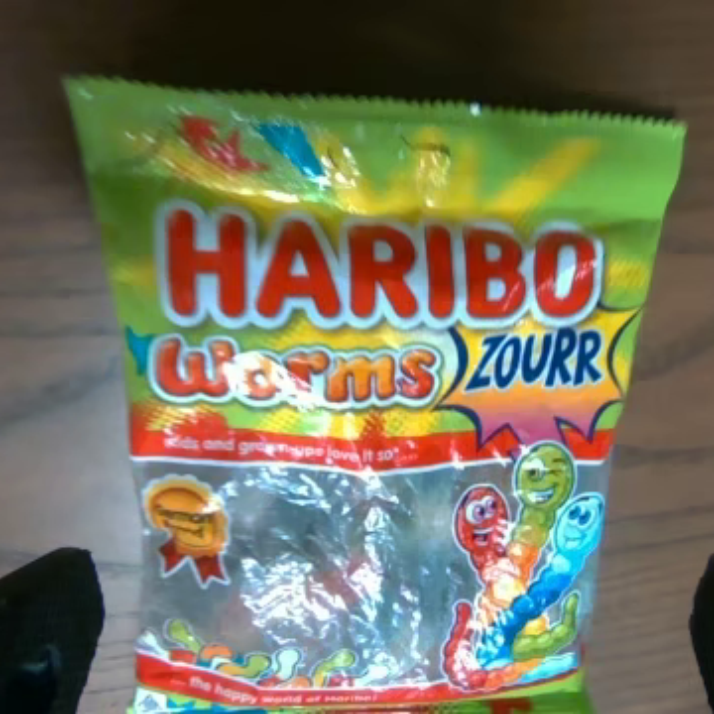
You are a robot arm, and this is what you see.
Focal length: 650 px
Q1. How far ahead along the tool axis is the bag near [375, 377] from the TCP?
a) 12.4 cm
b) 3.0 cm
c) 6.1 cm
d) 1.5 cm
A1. c

